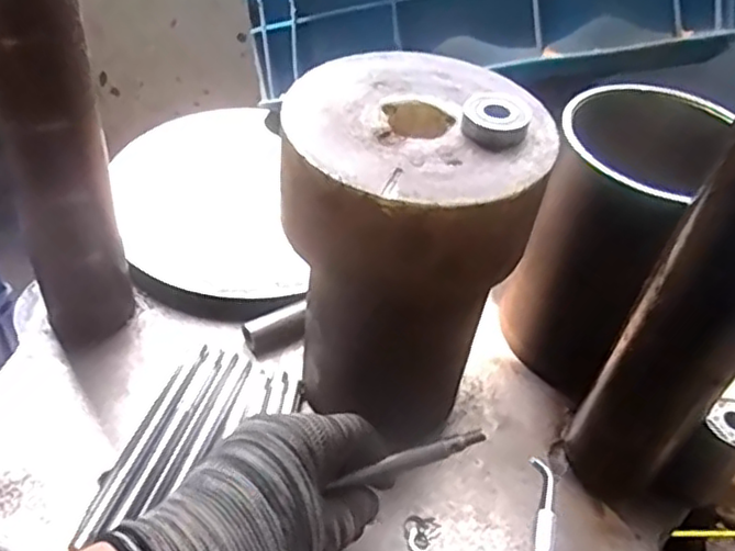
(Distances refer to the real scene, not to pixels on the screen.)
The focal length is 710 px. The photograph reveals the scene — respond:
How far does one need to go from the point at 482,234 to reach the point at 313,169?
9.0 cm

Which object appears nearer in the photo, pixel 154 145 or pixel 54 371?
pixel 54 371

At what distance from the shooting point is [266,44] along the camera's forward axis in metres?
0.680

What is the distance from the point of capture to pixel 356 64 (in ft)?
1.380

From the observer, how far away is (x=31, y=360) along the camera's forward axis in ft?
1.656

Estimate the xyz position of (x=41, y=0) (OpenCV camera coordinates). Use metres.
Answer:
(-0.167, -0.141, 0.358)

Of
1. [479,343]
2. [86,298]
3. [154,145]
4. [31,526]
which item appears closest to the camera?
[31,526]

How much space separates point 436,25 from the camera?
63.5cm

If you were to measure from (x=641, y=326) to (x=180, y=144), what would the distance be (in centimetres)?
46.7

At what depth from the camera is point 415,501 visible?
1.514 ft

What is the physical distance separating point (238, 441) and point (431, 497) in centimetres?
15.8

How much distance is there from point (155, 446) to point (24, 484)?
85 millimetres

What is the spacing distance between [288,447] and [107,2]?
83.6cm

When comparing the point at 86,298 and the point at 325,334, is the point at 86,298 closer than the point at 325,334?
No

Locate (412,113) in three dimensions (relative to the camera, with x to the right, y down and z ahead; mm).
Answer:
(25, -91, 400)

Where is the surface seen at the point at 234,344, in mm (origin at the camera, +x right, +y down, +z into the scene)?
(-100, 51, 530)

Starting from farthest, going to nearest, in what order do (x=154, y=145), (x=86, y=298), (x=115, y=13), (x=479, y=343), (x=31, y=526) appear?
(x=115, y=13) → (x=154, y=145) → (x=479, y=343) → (x=86, y=298) → (x=31, y=526)

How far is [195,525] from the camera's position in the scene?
0.326m

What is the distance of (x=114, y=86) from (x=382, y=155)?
860 millimetres

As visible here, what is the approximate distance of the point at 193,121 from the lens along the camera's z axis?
0.704 meters

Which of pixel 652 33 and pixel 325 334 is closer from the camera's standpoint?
pixel 325 334

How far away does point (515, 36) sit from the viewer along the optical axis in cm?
61.1

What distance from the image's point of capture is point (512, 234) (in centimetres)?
37.5
